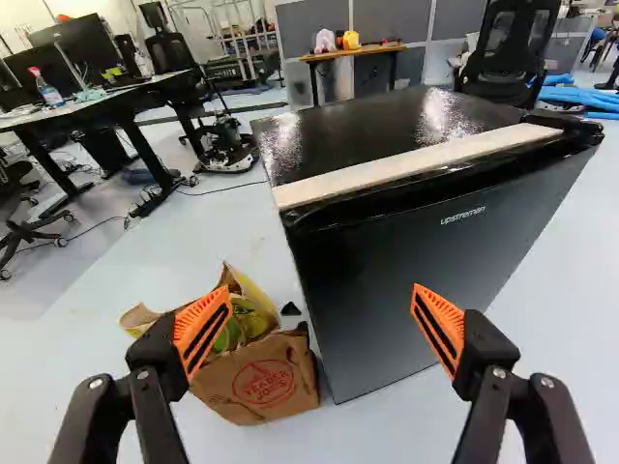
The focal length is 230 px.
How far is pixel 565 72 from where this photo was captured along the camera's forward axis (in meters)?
2.52

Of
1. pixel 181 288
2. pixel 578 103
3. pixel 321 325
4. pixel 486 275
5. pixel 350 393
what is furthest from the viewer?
pixel 578 103

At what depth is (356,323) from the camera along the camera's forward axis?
419mm

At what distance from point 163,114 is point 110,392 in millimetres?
5551

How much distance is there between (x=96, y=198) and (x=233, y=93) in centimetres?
401.7

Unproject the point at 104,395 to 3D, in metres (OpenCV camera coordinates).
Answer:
(-0.093, 0.067, 0.097)

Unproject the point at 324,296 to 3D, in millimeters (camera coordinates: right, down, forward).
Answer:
(8, 81, 335)

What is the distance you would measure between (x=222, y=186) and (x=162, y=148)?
162.2 centimetres

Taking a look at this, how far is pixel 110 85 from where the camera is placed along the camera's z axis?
1574 mm

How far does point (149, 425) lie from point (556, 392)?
16.4cm

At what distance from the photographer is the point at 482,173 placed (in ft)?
0.94

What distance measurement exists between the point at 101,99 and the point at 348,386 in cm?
187.8

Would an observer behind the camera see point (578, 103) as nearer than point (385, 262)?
No

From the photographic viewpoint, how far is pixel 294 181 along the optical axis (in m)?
0.30

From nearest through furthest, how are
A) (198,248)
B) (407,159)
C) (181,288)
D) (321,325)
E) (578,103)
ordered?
(407,159) < (321,325) < (181,288) < (198,248) < (578,103)

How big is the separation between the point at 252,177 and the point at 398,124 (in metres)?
1.85

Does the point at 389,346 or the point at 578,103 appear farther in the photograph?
the point at 578,103

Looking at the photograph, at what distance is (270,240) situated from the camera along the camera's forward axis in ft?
4.68

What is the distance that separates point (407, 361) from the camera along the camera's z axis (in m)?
0.68

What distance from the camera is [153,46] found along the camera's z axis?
71.61 inches

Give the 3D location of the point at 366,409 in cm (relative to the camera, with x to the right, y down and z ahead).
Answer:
(15.6, 56.1, 76.3)

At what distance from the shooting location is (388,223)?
0.28 m

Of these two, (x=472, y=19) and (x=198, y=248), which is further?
(x=472, y=19)
